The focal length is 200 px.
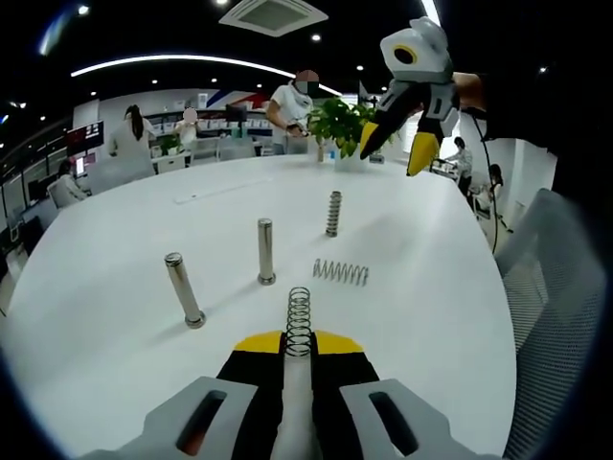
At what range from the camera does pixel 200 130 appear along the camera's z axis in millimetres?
4317

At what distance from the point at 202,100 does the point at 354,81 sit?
13.833 feet

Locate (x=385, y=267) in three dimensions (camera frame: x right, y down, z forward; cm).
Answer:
(9.2, 3.2, 20.9)

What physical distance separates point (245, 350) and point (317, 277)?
119 mm

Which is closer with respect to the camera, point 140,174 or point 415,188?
point 415,188

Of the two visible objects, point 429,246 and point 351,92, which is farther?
point 351,92

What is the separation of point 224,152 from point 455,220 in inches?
113.42

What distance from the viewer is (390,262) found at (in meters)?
0.219

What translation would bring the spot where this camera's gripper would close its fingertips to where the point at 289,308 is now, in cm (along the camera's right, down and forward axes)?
(-1.3, -0.5, 3.6)

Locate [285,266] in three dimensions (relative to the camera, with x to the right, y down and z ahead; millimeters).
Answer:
(-16, 28, 204)

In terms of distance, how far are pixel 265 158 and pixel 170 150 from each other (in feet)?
8.808

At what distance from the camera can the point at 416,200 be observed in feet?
1.592

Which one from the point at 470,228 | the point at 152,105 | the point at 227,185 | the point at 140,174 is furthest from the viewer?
the point at 152,105

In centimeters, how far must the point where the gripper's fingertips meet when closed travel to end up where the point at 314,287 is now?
6.6

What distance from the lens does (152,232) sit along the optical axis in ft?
0.836

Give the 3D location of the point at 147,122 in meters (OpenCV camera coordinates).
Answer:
(-1.686, -1.273, 1.449)

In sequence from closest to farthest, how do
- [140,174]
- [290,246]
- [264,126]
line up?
[290,246], [140,174], [264,126]

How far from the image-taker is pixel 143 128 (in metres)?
1.380

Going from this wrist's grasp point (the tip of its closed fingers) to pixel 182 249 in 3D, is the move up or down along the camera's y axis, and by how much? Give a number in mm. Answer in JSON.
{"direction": "up", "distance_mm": 45}

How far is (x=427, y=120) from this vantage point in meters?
0.151

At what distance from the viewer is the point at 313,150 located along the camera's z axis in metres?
1.004

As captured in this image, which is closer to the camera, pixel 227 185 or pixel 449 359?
pixel 449 359

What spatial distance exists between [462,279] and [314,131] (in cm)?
83.0

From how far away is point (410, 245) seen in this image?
25.6 cm

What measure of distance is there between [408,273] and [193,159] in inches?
119.39

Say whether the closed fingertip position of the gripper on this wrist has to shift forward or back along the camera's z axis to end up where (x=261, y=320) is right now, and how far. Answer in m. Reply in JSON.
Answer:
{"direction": "forward", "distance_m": 0.026}

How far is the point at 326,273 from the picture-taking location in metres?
0.196
